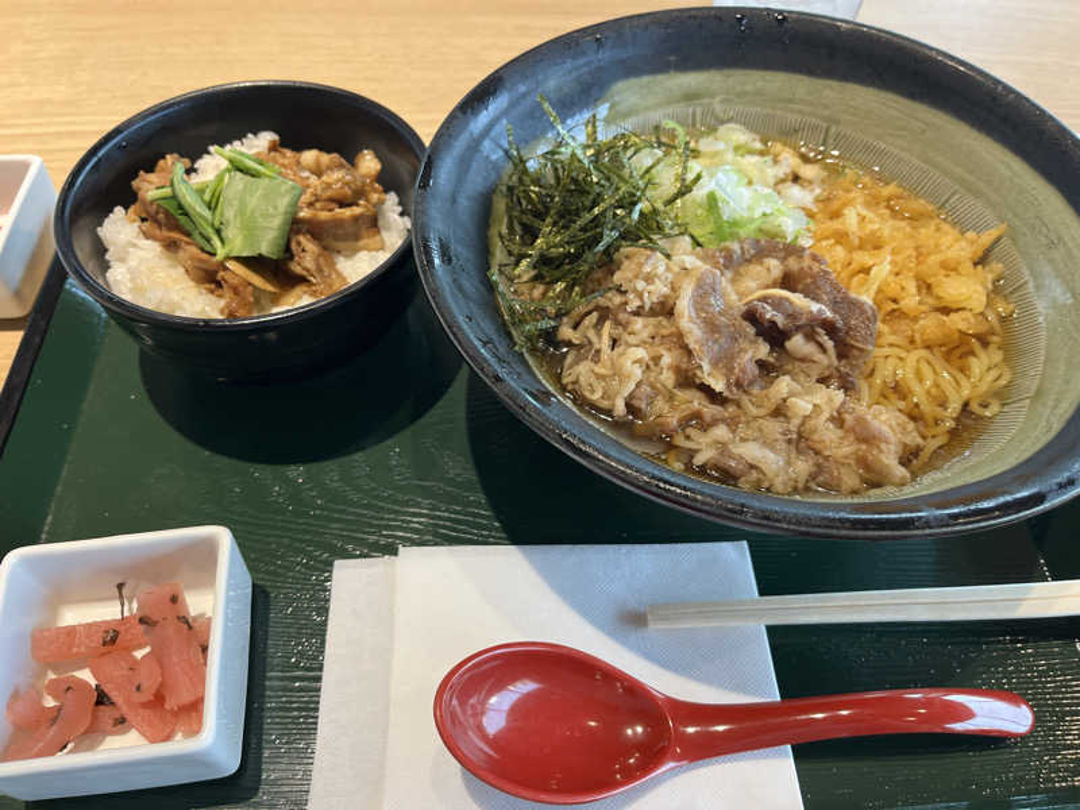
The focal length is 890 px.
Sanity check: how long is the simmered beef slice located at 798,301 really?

Maybe 5.9 centimeters.

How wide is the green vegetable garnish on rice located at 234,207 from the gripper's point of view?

My estimate is 5.1 centimeters.

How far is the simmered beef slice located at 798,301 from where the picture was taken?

Somewhere near 28.2 centimeters.

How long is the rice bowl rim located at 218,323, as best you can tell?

That's around 12.2 centimeters.

